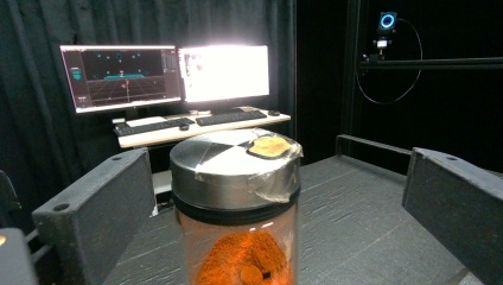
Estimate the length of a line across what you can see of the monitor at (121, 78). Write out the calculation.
True size ~ 43.1 cm
Edges: (118, 45), (124, 109)
Size in the image = sqrt((124 - 118)**2 + (109 - 45)**2) = 64 px
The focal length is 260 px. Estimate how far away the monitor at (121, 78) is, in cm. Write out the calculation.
Depth = focal length * true size / size in the image = 260 * 43.1 / 64 = 175.1 cm
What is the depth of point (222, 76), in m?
1.97
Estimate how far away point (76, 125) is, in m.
1.82
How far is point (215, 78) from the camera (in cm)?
197.9
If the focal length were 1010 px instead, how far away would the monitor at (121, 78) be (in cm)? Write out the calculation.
Depth = focal length * true size / size in the image = 1010 * 43.1 / 64 = 680.2 cm
